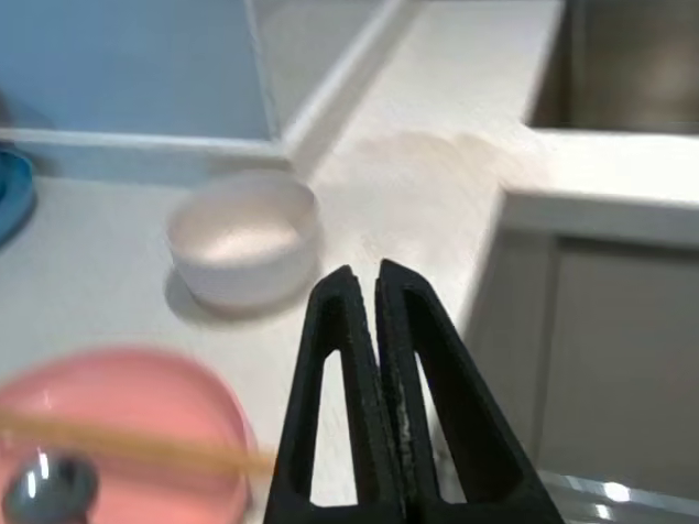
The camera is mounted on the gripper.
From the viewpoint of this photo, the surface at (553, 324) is 68.3 centimetres away.
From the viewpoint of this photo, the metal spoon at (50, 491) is 37.2 centimetres away.
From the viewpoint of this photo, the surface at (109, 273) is 56.6 centimetres away.
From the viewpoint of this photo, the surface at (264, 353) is 47.6 centimetres away.
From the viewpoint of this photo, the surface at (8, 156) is 68.4 centimetres away.
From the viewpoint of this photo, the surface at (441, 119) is 73.3 centimetres away.
